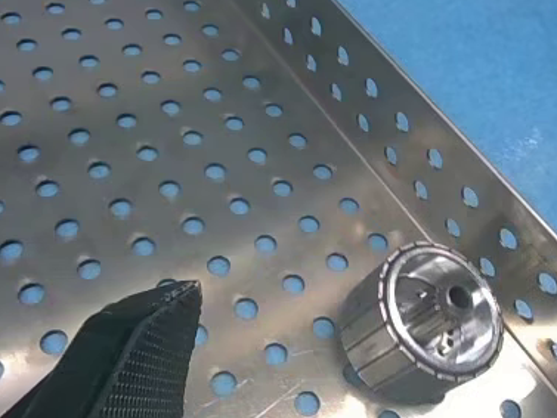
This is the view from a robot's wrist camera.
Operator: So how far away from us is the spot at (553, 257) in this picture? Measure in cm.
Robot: 15.8 centimeters
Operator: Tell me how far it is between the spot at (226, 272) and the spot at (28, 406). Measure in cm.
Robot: 10.9 centimeters
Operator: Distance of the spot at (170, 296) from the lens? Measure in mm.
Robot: 91 millimeters
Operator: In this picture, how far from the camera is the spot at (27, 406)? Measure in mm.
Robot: 66 millimeters
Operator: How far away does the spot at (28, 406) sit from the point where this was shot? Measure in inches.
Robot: 2.6 inches
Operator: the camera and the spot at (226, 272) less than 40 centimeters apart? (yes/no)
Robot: yes
